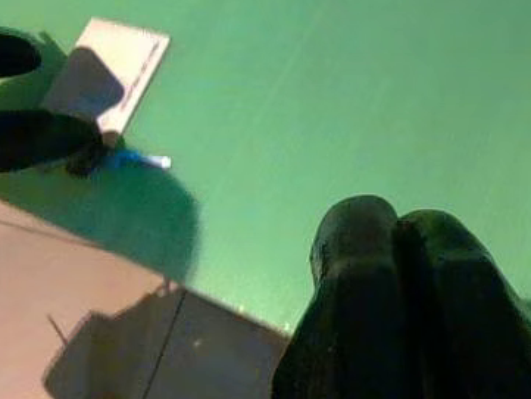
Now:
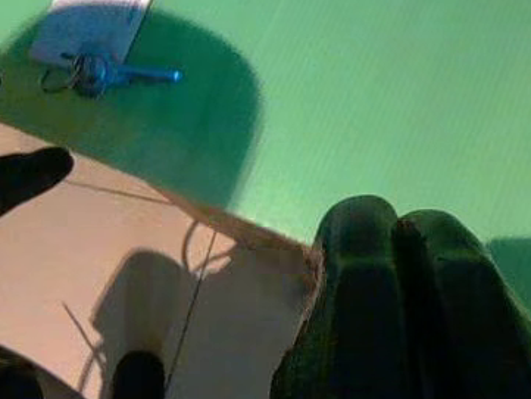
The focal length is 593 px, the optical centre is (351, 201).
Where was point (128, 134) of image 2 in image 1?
[114, 213]
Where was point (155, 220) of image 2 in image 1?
[125, 275]
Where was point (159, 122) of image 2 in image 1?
[145, 204]
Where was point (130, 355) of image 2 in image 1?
out of view
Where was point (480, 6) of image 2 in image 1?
[445, 114]
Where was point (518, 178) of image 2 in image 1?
hidden
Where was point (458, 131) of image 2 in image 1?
hidden
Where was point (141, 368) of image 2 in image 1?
out of view
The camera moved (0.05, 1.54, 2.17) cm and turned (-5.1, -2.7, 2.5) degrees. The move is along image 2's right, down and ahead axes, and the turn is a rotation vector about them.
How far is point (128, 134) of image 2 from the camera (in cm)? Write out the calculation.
In image 1: (114, 213)
Lens distortion: small
Without the rotation = (114, 213) rotated by (5.1, 2.7, -2.5) degrees = (145, 170)
Shift in y = 170 - 134 = 36 px
Pixels from centre = 170 - 201 = -31 px
Depth = (focal length × move down - pixels from centre × move ahead) / shift = (593 × 1.54 - (-31) × 2.17) / 36 = (913.22 - (-67.27)) / 36 = 980.49 / 36 = 27.2 cm
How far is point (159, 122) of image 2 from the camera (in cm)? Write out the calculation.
In image 1: (145, 204)
Lens distortion: small
Without the rotation = (145, 204) rotated by (5.1, 2.7, -2.5) degrees = (174, 160)
Shift in y = 160 - 122 = 38 px
Pixels from centre = 160 - 201 = -41 px
Depth = (focal length × move down - pixels from centre × move ahead) / shift = (593 × 1.54 - (-41) × 2.17) / 38 = (913.22 - (-88.97)) / 38 = 1002.19 / 38 = 26.4 cm
